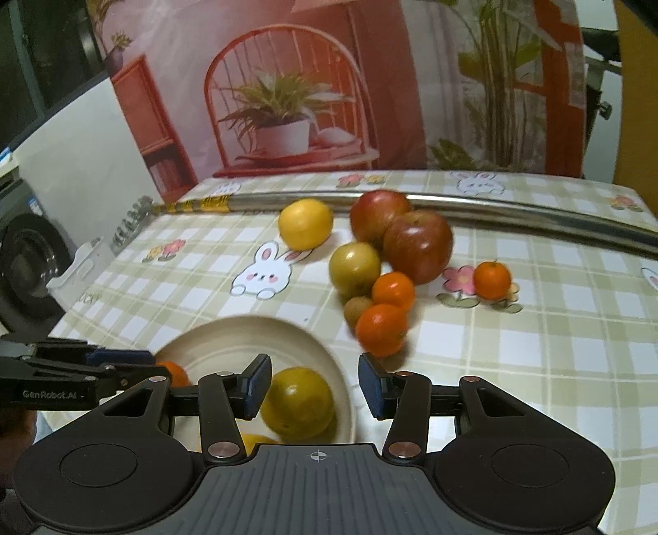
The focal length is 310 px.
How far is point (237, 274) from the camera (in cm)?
35.2
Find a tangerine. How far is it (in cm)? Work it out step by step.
Position in the image: (382, 327)
Opposite edges: (357, 323), (405, 336)
Apparent size = sqrt((405 - 357)**2 + (336 - 323)**2) = 50 px
Actual size ~ 3.6 cm
Depth = focal length * actual size / apparent size = 310 * 3.6 / 50 = 22.3 cm
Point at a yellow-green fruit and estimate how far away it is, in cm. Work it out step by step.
Position in the image: (355, 264)
Opposite edges: (329, 273), (381, 265)
Apparent size = sqrt((381 - 329)**2 + (273 - 265)**2) = 53 px
Actual size ~ 4.5 cm
Depth = focal length * actual size / apparent size = 310 * 4.5 / 53 = 26.3 cm
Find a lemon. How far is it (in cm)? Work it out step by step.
Position in the image: (307, 219)
Opposite edges: (280, 235), (332, 212)
Apparent size = sqrt((332 - 280)**2 + (235 - 212)**2) = 57 px
Actual size ~ 6.2 cm
Depth = focal length * actual size / apparent size = 310 * 6.2 / 57 = 33.7 cm
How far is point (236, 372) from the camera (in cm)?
23.9
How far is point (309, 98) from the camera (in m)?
0.596
